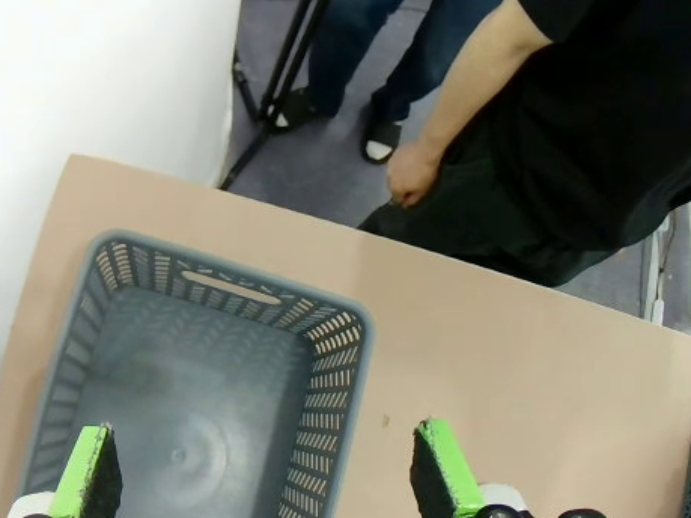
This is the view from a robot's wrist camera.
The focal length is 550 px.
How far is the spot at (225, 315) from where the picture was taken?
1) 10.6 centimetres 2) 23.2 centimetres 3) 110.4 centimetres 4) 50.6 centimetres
4) 50.6 centimetres
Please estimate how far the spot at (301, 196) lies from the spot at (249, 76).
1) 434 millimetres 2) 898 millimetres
1) 434 millimetres
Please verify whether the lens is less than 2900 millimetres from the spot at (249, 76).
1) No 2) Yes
2) Yes
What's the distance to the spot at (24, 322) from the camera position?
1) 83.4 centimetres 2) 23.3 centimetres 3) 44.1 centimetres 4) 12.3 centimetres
3) 44.1 centimetres
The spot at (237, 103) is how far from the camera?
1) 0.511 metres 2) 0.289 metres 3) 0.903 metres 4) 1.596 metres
4) 1.596 metres
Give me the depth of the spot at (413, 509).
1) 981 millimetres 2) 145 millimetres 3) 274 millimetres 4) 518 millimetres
4) 518 millimetres
